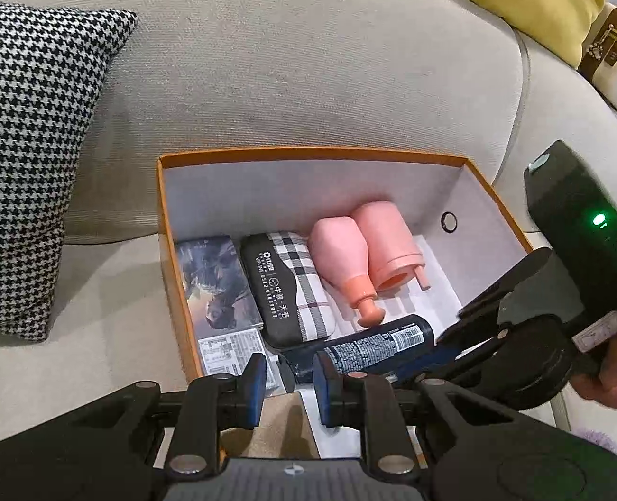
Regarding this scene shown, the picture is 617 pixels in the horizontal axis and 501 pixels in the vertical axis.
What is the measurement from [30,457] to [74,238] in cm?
26.3

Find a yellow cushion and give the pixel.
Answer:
(552, 3)

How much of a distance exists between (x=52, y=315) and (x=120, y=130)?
0.488 ft

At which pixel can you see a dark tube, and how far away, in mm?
(367, 344), 247 mm

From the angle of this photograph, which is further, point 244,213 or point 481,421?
point 244,213

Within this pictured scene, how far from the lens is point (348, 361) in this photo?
23.3 centimetres

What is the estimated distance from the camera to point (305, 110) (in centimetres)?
27.6

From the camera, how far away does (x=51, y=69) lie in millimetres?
137

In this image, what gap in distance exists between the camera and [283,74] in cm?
25.3

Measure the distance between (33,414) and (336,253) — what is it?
0.259m

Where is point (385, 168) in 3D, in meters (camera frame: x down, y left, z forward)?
(-0.066, -0.062, 0.275)

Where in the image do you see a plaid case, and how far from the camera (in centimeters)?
(291, 286), 26.1 centimeters

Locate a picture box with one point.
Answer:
(218,277)

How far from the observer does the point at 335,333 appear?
0.887 feet

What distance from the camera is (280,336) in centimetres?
23.8

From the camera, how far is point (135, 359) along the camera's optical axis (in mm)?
217

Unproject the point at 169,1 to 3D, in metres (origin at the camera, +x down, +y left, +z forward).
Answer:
(-0.178, 0.095, 0.189)

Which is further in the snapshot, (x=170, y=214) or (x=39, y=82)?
(x=170, y=214)

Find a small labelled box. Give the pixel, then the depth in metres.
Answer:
(230, 350), 0.194 metres

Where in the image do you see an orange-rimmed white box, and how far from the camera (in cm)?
(310,153), 23.5 cm

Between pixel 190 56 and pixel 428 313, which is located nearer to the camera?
pixel 190 56

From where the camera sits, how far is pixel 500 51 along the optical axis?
0.311 metres

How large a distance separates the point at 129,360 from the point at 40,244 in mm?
100
